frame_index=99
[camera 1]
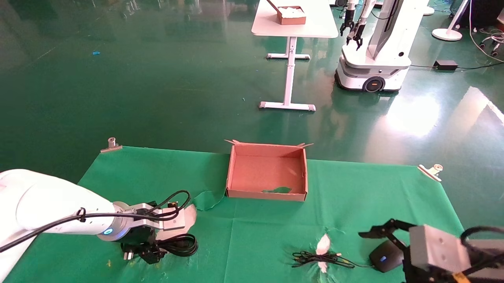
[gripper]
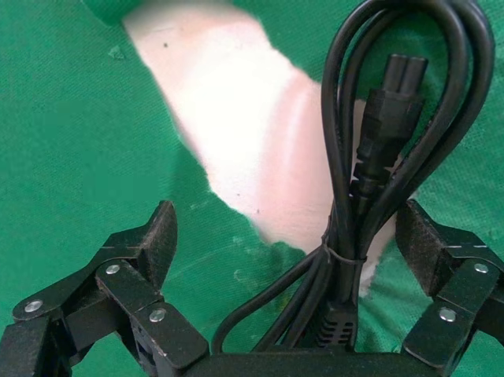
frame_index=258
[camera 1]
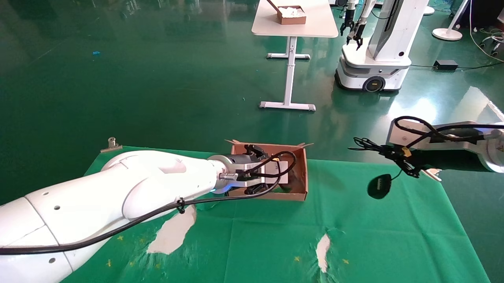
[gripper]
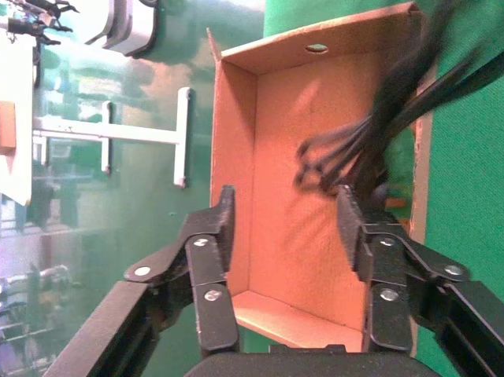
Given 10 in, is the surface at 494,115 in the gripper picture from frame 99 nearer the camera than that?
Yes.
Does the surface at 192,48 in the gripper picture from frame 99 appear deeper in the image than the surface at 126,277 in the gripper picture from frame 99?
Yes.
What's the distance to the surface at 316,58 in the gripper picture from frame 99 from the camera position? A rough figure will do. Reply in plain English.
Maybe 6 in.
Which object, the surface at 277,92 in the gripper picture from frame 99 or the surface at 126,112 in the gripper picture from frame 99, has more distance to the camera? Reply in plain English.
It's the surface at 126,112 in the gripper picture from frame 99.
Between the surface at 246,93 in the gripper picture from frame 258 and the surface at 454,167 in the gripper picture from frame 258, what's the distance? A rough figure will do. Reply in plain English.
Straight line: 8 in.
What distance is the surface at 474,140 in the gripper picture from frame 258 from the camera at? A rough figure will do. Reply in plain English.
9 in from the camera.
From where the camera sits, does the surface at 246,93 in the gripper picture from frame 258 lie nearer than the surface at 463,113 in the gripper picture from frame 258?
No.
